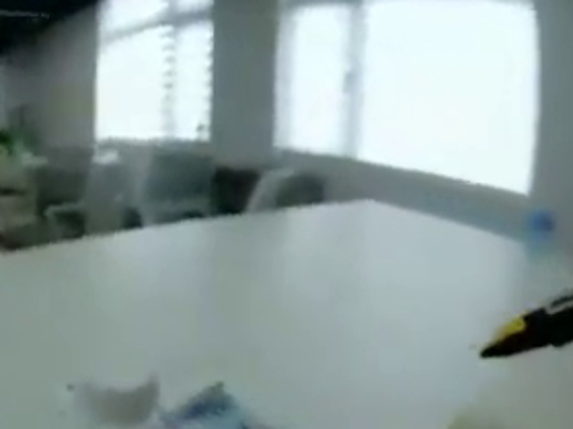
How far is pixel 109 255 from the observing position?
87.4cm

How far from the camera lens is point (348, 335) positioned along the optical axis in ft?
2.033

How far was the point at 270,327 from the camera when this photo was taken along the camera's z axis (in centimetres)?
61.5

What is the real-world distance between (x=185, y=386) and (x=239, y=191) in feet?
7.415

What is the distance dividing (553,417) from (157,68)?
3916mm

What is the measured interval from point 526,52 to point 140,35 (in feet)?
10.733

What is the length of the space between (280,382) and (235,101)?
296.0 cm

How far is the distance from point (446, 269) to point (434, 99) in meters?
1.628

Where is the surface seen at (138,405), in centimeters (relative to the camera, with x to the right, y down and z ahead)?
(-5.6, 7.3, 14.9)

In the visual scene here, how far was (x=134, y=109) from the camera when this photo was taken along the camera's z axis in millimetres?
3924

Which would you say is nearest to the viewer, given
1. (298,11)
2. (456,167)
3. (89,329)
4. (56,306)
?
(89,329)

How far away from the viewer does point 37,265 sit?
766 mm

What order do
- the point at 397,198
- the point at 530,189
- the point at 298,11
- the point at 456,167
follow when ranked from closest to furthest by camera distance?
the point at 530,189, the point at 456,167, the point at 397,198, the point at 298,11

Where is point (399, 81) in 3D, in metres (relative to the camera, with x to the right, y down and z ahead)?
(0.699, -0.819, 2.511)

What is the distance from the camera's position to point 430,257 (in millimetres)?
1171

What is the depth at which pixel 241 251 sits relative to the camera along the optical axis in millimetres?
1003

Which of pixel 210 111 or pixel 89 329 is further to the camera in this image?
pixel 210 111

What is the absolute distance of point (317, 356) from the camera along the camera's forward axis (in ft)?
1.794

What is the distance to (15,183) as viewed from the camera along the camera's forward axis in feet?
8.664

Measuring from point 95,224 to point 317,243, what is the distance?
1.786 m

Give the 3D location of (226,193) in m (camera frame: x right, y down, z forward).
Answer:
(-0.367, -0.131, 2.719)

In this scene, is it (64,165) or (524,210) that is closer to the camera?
(524,210)
